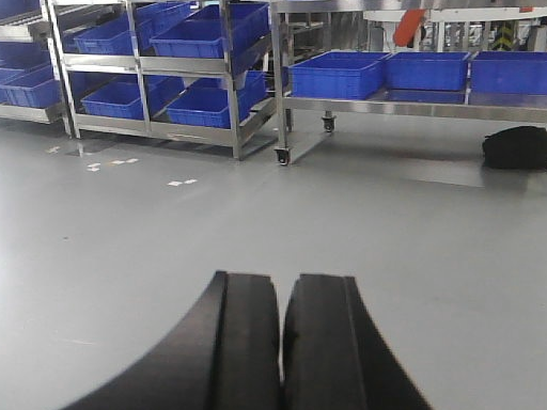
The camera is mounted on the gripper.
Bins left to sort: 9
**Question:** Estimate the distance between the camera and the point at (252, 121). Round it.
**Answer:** 3.0 meters

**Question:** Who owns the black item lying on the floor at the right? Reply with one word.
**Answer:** Unknown

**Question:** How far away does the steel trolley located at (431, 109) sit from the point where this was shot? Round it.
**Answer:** 2.4 meters

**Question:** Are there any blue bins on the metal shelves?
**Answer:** Yes, there are several blue bins on the metal shelves.

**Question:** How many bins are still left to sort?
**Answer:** 9 bins

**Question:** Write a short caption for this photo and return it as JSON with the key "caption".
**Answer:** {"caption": "A gripper above a smooth grey floor, with metal racks of blue bins in the background"}

